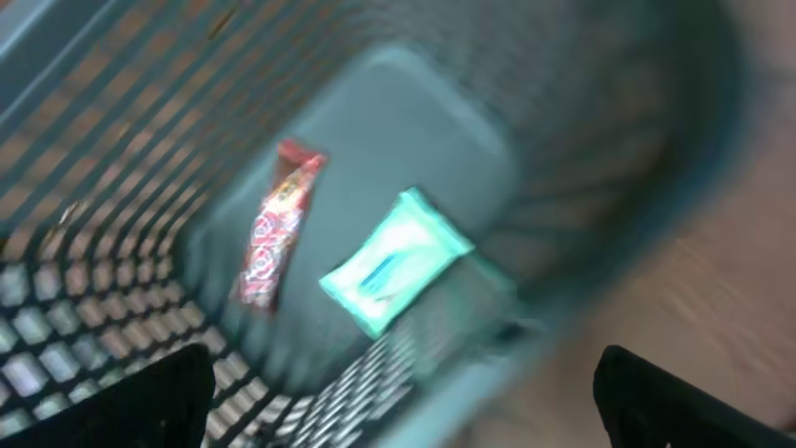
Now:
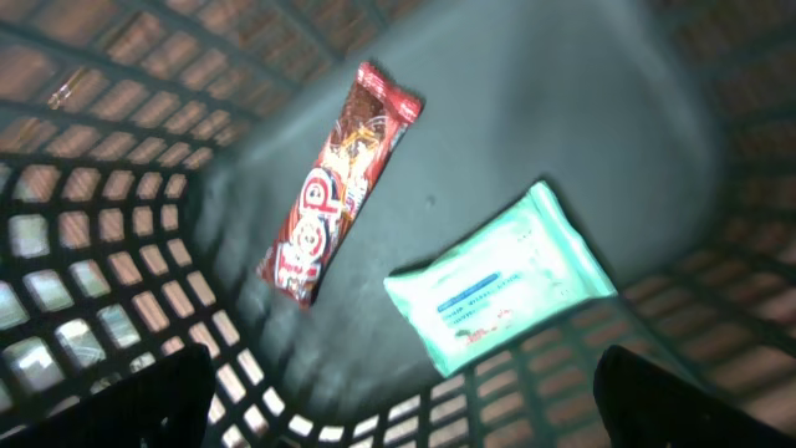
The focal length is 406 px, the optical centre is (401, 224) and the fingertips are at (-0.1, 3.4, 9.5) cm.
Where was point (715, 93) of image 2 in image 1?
[496, 115]
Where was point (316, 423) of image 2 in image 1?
[293, 397]
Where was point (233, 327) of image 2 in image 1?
[220, 338]
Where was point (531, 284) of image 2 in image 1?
[415, 256]
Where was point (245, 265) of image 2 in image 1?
[223, 294]
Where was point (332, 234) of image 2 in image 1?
[276, 256]
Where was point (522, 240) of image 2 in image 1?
[403, 228]
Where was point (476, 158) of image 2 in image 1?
[367, 183]
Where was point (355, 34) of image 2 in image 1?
[270, 125]
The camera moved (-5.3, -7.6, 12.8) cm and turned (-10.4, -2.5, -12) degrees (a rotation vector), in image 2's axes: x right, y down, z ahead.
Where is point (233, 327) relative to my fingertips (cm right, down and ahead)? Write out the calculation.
In image 1: (220, 338)
Lens distortion: small
Without the rotation = (220, 338) rotated by (10.4, 2.5, 12) degrees = (234, 225)
Shift in y = 225 - 327 = -102 px
Pixels from centre = 225 - 224 = 1 px
Depth = (focal length · move down - pixels from centre · move ahead) / shift = (406 · (-7.6) - 1 · 12.8) / (-102) = (-3085.6 - 12.8) / (-102) = -3098.4 / (-102) = 30.4 cm
Right of the camera = (x - centre x) · depth / focal length = (233 - 401) · 30.4 / 406 = -12.6 cm
Down from the camera = (y - centre y) · depth / focal length = (327 - 224) · 30.4 / 406 = 7.7 cm
Offset = (right, down, depth) - fingertips = (-12.6, 7.7, 30.4) - (-0.1, 3.4, 9.5) = (-12.5, 4.3, 20.9) cm
Between the fingers? no
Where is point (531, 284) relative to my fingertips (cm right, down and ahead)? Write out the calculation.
In image 1: (415, 256)
Lens distortion: small
Without the rotation = (415, 256) rotated by (10.4, 2.5, 12) degrees = (433, 187)
Shift in x = 433 - 531 = -98 px
Pixels from centre = 433 - 401 = 32 px
Depth = (focal length · move right - pixels from centre · move ahead) / shift = (406 · (-5.3) - 32 · 12.8) / (-98) = (-2151.8 - 409.6) / (-98) = -2561.4 / (-98) = 26.1 cm
Right of the camera = (x - centre x) · depth / focal length = (531 - 401) · 26.1 / 406 = 8.4 cm
Down from the camera = (y - centre y) · depth / focal length = (284 - 224) · 26.1 / 406 = 3.9 cm
Offset = (right, down, depth) - fingertips = (8.4, 3.9, 26.1) - (-0.1, 3.4, 9.5) = (8.5, 0.5, 16.6) cm
Between the fingers? no
